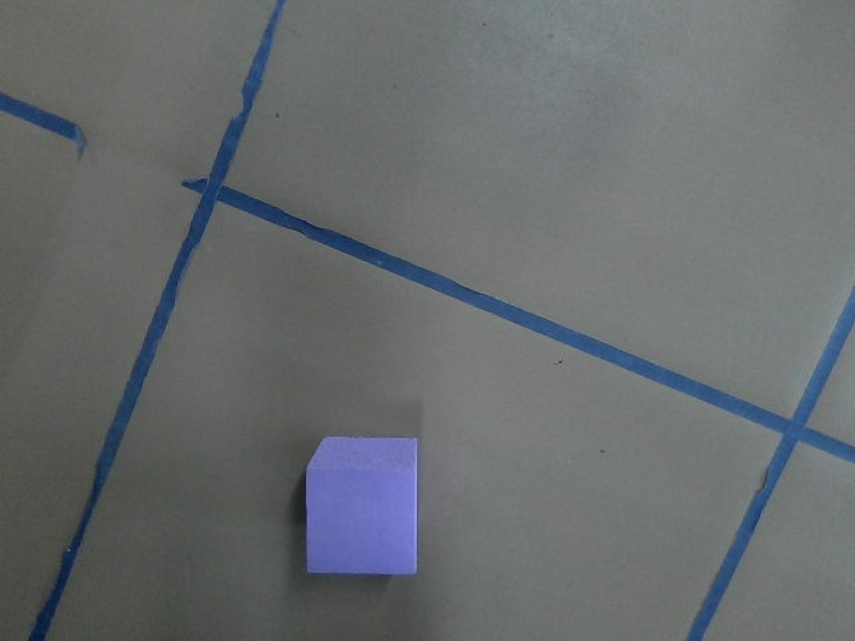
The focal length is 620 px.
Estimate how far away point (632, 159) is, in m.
0.38
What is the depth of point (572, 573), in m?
0.40
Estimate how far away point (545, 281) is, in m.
0.39
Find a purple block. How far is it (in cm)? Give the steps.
Position in the image: (361, 480)
Edge pixels: (361, 438), (361, 573)
Span in pixels = 573 - 438 = 135 px
Real span ≈ 7.9 cm
Depth = focal length × real span / span in pixels = 620 × 7.9 / 135 = 36.3 cm
